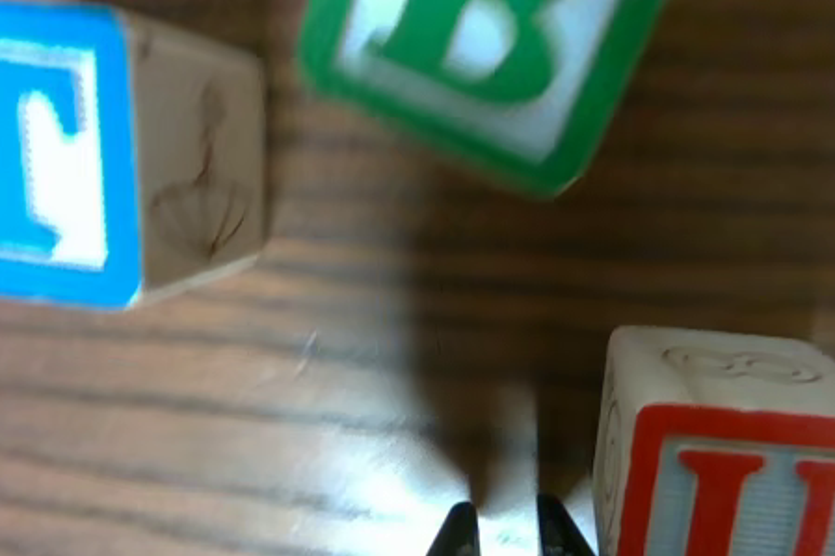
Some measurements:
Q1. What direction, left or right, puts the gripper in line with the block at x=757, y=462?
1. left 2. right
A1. 2

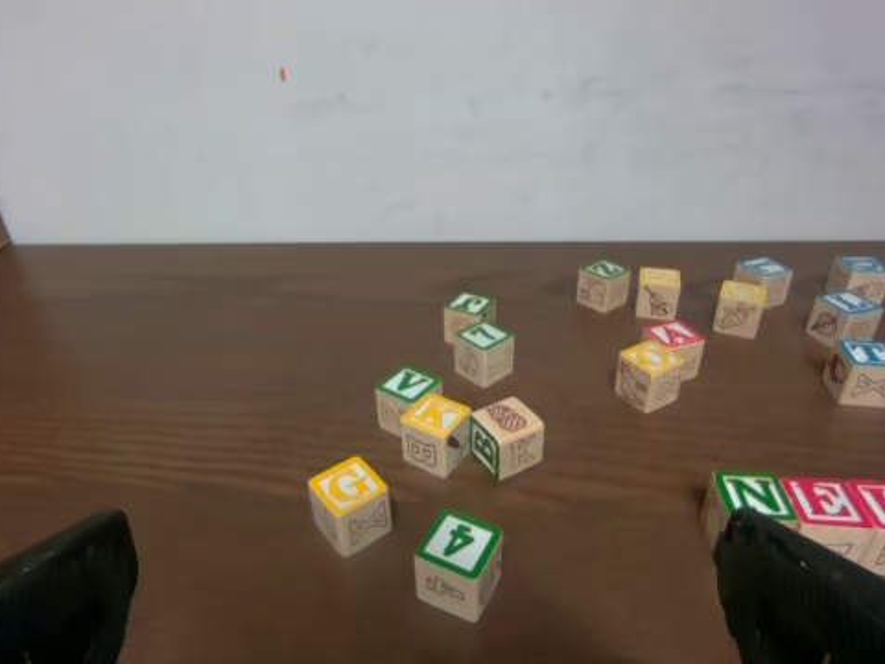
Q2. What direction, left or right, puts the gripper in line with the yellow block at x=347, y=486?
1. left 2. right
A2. 1

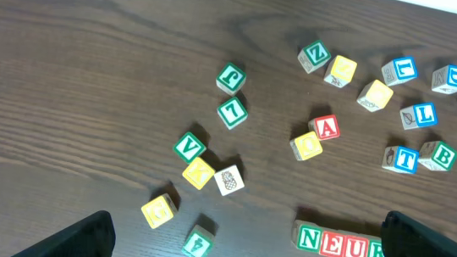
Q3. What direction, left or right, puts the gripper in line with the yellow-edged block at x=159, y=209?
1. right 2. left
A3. 2

